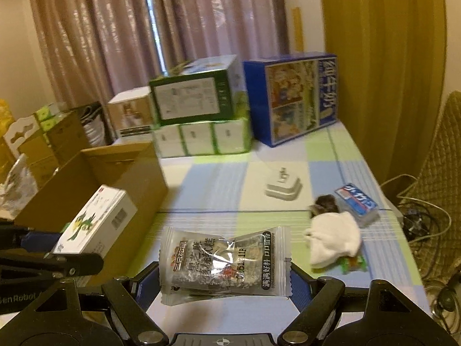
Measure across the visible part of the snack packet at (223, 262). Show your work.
Real span ≈ 7.1 cm
Opposite edges: (159, 267), (289, 258)
Apparent span = √((289 - 159)² + (267 - 258)²) = 130 px
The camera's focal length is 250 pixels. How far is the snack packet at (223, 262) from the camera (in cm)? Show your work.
Distance = focal length · real span / apparent span = 250 · 7.1 / 130 = 13.7 cm
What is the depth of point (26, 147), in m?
1.036
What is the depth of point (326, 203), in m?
0.414
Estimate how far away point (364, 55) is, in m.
0.582
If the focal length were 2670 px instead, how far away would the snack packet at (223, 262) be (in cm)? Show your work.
Distance = focal length · real span / apparent span = 2670 · 7.1 / 130 = 145.8 cm
